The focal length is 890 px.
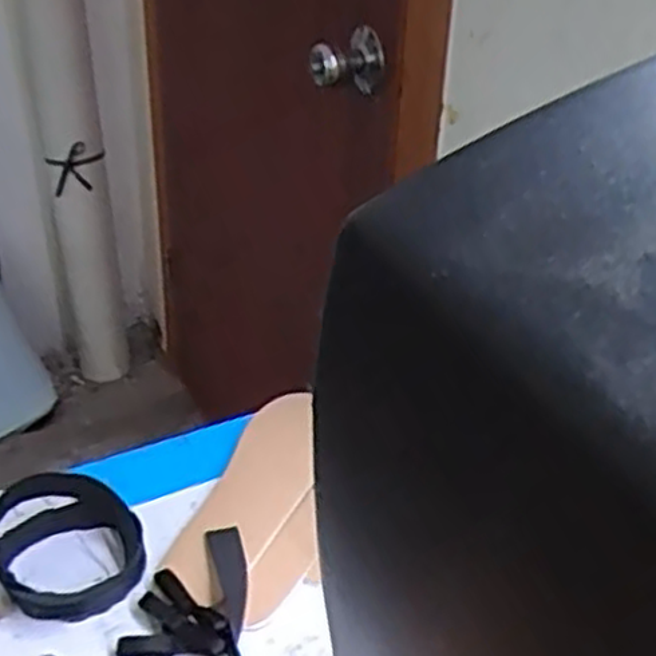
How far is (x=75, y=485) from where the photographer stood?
605 mm

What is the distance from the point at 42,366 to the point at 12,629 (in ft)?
5.282

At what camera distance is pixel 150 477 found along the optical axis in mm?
660

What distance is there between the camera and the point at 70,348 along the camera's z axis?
207.1cm

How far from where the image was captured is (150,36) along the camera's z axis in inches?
63.85

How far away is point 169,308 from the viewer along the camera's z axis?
1963 millimetres

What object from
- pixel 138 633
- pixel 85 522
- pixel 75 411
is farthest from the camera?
pixel 75 411

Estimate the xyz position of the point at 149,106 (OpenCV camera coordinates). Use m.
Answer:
(-0.337, -0.418, 1.689)

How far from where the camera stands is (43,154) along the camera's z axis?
165.5 centimetres

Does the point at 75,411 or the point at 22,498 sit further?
the point at 75,411

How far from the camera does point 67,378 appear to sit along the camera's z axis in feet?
6.222

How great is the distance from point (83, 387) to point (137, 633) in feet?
4.521

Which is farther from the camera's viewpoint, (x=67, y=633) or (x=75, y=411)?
(x=75, y=411)

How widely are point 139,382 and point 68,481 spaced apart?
1.292 metres

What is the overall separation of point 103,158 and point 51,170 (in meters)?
0.097

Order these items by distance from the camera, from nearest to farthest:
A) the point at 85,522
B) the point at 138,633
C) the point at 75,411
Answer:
the point at 138,633 → the point at 85,522 → the point at 75,411

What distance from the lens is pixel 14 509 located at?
590mm

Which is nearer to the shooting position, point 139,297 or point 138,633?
point 138,633

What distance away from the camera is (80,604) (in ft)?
1.823

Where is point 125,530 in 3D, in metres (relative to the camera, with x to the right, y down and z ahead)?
(-0.137, 0.137, 0.613)

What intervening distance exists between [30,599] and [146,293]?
142.2cm

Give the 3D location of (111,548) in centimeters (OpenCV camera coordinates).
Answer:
(-14.5, 14.8, 61.2)

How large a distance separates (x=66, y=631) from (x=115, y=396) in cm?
131.4
